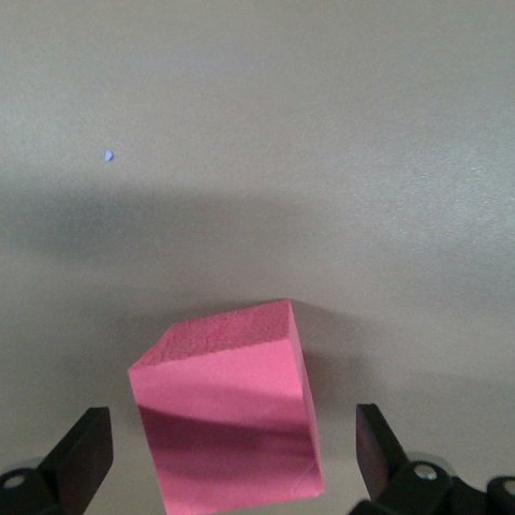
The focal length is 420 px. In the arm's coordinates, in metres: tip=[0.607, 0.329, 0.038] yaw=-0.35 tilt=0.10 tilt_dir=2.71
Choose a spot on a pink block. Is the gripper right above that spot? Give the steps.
Pink block: pixel (222, 394)
Going straight down, the gripper lands at: (234, 410)
Error right in the picture ≈ -0.001 m
Error up in the picture ≈ 0.015 m
Picture right, in the arm's axes = (cos(yaw), sin(yaw)) = (cos(-0.35), sin(-0.35)) = (0.939, -0.343)
Picture up, in the arm's axes = (-sin(yaw), cos(yaw)) = (0.343, 0.939)
Move = error right × picture right + error up × picture up = -0.001 × (0.939, -0.343) + 0.015 × (0.343, 0.939) = (0.004, 0.014) m
Target = tip + move = (0.607, 0.329) + (0.004, 0.014) = (0.611, 0.343) m
Distance to move = √(0.004² + 0.014²) = 0.015 m
Lined up (within 0.02 m)? 0.015 < 0.02, so yes
